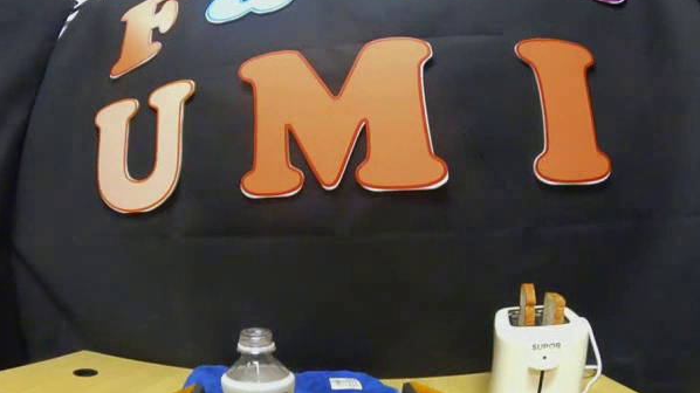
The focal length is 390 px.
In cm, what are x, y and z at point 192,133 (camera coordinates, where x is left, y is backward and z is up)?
(28.9, -64.8, 13.8)

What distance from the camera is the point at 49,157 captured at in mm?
746

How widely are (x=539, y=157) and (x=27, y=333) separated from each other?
4.128ft

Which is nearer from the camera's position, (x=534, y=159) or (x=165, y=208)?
(x=534, y=159)

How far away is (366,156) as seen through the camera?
0.567 metres

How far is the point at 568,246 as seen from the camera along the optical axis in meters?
0.490

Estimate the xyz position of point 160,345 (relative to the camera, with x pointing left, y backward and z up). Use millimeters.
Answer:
(366, -612, -330)

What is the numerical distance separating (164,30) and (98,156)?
39.2 centimetres

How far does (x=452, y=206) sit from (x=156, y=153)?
552 millimetres

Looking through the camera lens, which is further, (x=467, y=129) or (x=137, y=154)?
(x=137, y=154)

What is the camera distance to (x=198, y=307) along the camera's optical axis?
23.81 inches

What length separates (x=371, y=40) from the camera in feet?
2.011

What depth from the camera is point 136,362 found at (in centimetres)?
61.3

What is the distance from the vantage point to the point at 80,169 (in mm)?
707

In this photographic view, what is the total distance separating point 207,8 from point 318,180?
1.962ft

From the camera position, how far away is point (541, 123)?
0.519m

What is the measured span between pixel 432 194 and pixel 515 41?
13.59 inches

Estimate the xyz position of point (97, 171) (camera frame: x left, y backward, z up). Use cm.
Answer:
(55.1, -69.2, 7.6)

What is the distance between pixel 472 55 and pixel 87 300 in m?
0.941

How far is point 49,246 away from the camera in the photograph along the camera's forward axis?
2.258 ft
